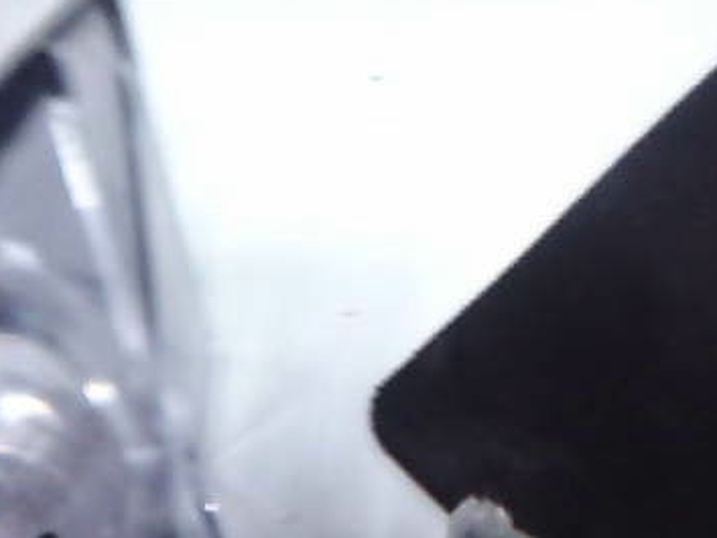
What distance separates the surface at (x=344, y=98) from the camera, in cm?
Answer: 20.1 centimetres
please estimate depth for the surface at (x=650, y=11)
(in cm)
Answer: 21.6 centimetres
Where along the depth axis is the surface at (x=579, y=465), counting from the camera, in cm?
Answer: 15.3 centimetres
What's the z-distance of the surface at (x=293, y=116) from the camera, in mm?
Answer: 199 millimetres
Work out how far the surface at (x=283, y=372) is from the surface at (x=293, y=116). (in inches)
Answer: 2.4 inches
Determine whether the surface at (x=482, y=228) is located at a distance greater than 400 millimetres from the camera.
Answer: no
